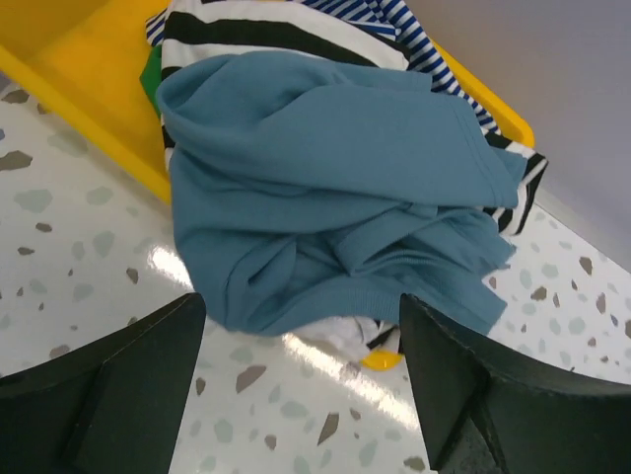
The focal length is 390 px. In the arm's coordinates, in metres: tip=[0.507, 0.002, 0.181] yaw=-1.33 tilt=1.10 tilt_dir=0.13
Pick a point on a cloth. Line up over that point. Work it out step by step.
Cloth: pixel (320, 206)
Going straight down, the gripper lands at: (274, 315)
Error right in the picture: about 0.024 m
Error up in the picture: about 0.063 m
Picture right, in the arm's axes = (cos(yaw), sin(yaw)) = (cos(-1.33), sin(-1.33)) = (0.238, -0.971)
Picture up, in the arm's axes = (-sin(yaw), cos(yaw)) = (0.971, 0.238)
Move = error right * picture right + error up * picture up = 0.024 * (0.238, -0.971) + 0.063 * (0.971, 0.238) = (0.067, -0.008) m
Goal = tip + move = (0.507, 0.002) + (0.067, -0.008) = (0.574, -0.006) m
Length of the move = sqrt(0.067^2 + (-0.008)^2) = 0.067 m
Lined up before moving (within 0.02 m)? 0.067 >= 0.02, so no
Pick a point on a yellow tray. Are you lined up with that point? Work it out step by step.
Yellow tray: pixel (75, 53)
Going straight down, the gripper lands at: (274, 315)
Error right in the picture: about -0.160 m
Error up in the picture: about 0.208 m
Picture right, in the arm's axes = (cos(yaw), sin(yaw)) = (cos(-1.33), sin(-1.33)) = (0.238, -0.971)
Picture up, in the arm's axes = (-sin(yaw), cos(yaw)) = (0.971, 0.238)
Move = error right * picture right + error up * picture up = -0.160 * (0.238, -0.971) + 0.208 * (0.971, 0.238) = (0.164, 0.205) m
Goal = tip + move = (0.507, 0.002) + (0.164, 0.205) = (0.671, 0.207) m
Length of the move = sqrt(0.164^2 + 0.205^2) = 0.263 m
Lined up (within 0.02 m)? 0.263 >= 0.02, so no
